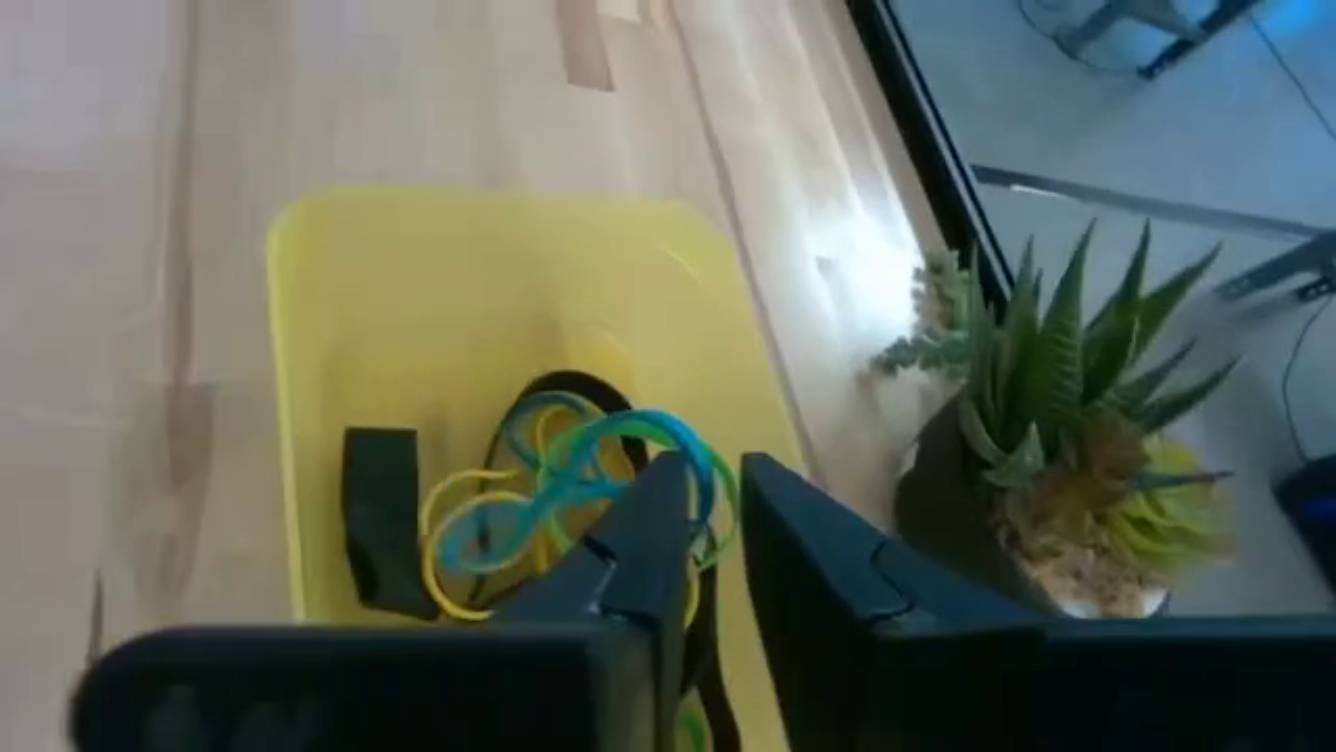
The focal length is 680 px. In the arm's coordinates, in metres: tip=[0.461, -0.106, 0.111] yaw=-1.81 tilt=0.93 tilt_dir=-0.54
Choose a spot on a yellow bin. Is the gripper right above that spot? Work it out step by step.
Yellow bin: at (447, 293)
Spot straight below the gripper: (556, 612)
Error right in the picture: about -0.049 m
Error up in the picture: about 0.086 m
Picture right, in the arm's axes = (cos(yaw), sin(yaw)) = (cos(-1.81), sin(-1.81)) = (-0.237, -0.972)
Picture up, in the arm's axes = (-sin(yaw), cos(yaw)) = (0.972, -0.237)
Move = error right * picture right + error up * picture up = -0.049 * (-0.237, -0.972) + 0.086 * (0.972, -0.237) = (0.095, 0.027) m
New position = tip + move = (0.461, -0.106) + (0.095, 0.027) = (0.556, -0.079) m
Distance to move = sqrt(0.095^2 + 0.027^2) = 0.099 m
Lined up (within 0.02 m)? 0.099 >= 0.02, so no
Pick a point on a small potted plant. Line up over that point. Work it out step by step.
Small potted plant: at (1055, 500)
Spot straight below the gripper: (556, 612)
Error right in the picture: about 0.132 m
Error up in the picture: about 0.029 m
Picture right, in the arm's axes = (cos(yaw), sin(yaw)) = (cos(-1.81), sin(-1.81)) = (-0.237, -0.972)
Picture up, in the arm's axes = (-sin(yaw), cos(yaw)) = (0.972, -0.237)
Move = error right * picture right + error up * picture up = 0.132 * (-0.237, -0.972) + 0.029 * (0.972, -0.237) = (-0.003, -0.135) m
New position = tip + move = (0.461, -0.106) + (-0.003, -0.135) = (0.458, -0.241) m
Distance to move = sqrt((-0.003)^2 + (-0.135)^2) = 0.135 m
Already lined up (within 0.02 m)? 0.135 >= 0.02, so no
